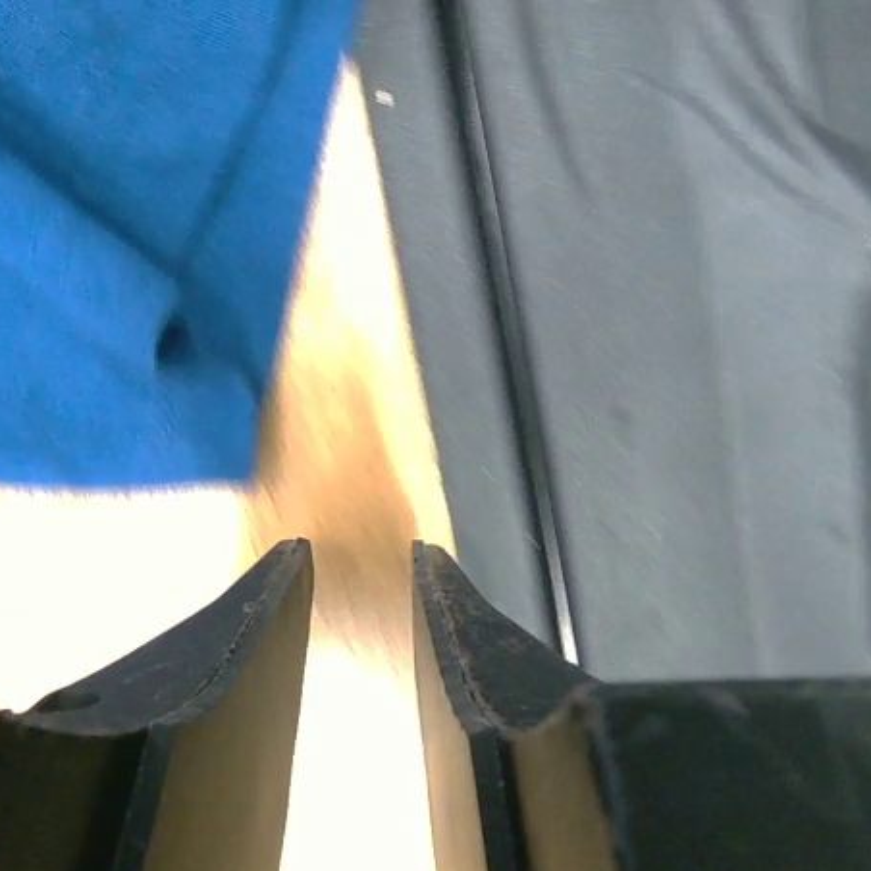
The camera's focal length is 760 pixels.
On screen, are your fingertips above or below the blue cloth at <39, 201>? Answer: In the image, the fingertips are below the blue cloth at <39, 201>.
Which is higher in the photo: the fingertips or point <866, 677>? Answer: The fingertips are higher in the photo.
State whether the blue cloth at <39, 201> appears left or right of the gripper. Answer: Left, no doubt.
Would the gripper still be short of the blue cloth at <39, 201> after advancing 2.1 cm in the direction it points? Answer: Yes
